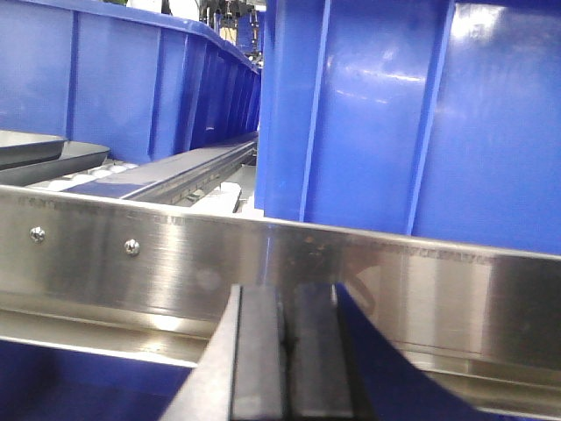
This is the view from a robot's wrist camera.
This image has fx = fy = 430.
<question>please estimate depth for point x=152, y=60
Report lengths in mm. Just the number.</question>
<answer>496</answer>
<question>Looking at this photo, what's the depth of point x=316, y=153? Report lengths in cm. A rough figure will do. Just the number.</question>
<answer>26</answer>
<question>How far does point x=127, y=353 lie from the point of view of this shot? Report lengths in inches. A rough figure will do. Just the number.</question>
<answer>10</answer>
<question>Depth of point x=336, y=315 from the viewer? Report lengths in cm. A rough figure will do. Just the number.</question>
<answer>10</answer>
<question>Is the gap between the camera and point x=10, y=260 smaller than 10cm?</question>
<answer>nope</answer>
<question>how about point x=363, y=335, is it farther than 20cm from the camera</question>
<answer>nope</answer>
